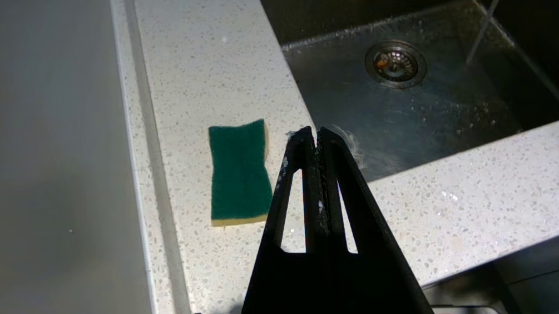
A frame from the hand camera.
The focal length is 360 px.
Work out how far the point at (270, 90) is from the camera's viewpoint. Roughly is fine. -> 389 mm
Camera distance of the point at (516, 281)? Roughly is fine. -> 968 mm
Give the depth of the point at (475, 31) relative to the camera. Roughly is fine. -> 736 mm
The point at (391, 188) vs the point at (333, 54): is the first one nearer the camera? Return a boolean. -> true
